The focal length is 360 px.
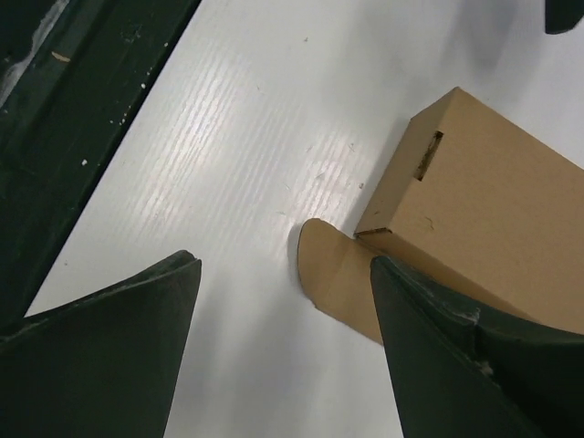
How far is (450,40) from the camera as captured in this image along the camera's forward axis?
256 mm

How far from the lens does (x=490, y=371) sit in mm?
62

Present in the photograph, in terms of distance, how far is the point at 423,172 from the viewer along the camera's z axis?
185 mm

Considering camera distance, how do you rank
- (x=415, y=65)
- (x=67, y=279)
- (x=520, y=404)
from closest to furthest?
(x=520, y=404) → (x=67, y=279) → (x=415, y=65)

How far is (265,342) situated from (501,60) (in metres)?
0.259

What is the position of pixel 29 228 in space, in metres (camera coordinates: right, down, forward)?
(-0.144, 0.007, 0.197)

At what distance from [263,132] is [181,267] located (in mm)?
124

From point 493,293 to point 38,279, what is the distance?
243mm

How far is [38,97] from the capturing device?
0.204 meters

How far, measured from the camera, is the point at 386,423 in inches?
8.57

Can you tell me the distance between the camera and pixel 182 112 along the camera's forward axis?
218 millimetres

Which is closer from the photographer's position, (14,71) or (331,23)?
(14,71)

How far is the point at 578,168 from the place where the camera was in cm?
20.1

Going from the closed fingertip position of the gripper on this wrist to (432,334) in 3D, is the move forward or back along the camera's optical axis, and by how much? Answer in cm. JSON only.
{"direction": "back", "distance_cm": 6.3}

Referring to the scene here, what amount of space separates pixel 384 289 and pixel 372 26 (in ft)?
0.653

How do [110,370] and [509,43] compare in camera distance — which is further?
[509,43]

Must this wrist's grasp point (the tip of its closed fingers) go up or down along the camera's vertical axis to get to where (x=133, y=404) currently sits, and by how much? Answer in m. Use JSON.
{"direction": "down", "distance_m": 0.028}

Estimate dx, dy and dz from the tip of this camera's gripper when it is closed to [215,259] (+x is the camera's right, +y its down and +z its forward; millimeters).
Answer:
(-41, 7, 63)

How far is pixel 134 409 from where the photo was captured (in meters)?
0.089

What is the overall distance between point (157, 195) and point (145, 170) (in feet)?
0.055

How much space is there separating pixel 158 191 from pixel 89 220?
0.041 metres

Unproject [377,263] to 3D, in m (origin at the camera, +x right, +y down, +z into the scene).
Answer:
(0.034, 0.018, 0.140)

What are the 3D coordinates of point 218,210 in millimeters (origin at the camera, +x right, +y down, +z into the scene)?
(-43, -4, 216)

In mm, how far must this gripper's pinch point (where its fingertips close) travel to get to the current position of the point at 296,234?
73

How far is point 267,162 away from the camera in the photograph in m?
0.224

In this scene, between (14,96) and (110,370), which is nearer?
(110,370)

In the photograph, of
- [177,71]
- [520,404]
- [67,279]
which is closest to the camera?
[520,404]
